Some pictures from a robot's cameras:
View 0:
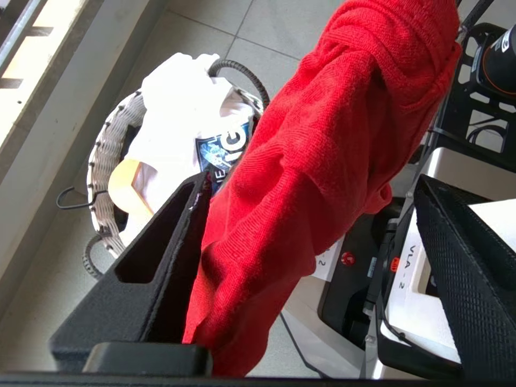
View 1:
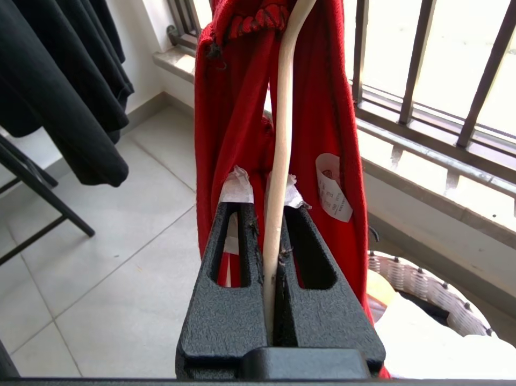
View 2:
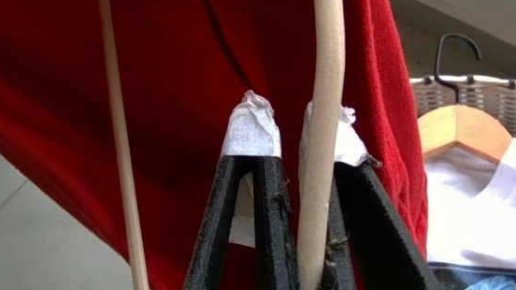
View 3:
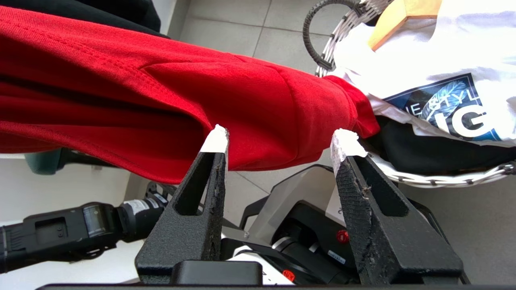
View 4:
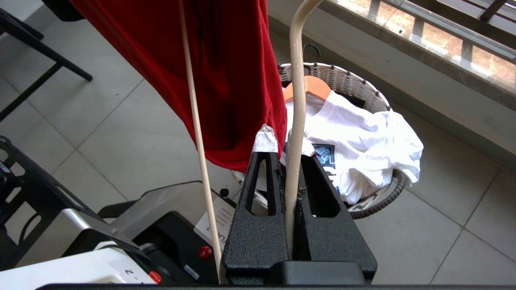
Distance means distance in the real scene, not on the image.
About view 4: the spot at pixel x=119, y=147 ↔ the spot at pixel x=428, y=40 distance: 1.05m
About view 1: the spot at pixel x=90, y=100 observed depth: 0.56m
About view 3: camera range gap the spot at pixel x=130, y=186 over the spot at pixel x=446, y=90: 1.22m
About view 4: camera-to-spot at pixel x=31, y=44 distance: 0.87m
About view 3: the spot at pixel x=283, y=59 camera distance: 1.00m
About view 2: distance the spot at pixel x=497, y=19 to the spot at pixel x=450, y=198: 0.43m
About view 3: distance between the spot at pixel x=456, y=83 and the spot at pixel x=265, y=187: 0.75m
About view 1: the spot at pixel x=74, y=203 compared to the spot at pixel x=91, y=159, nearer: The spot at pixel x=91, y=159
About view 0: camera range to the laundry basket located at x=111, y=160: 0.68m
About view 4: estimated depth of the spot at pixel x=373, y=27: 0.70m
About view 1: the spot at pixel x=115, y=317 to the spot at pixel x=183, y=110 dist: 0.92m
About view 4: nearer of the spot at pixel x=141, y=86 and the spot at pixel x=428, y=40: The spot at pixel x=428, y=40
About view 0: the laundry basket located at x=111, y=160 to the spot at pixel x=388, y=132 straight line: 0.66m
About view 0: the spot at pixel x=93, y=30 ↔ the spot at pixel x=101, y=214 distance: 0.47m
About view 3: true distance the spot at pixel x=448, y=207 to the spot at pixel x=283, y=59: 0.71m
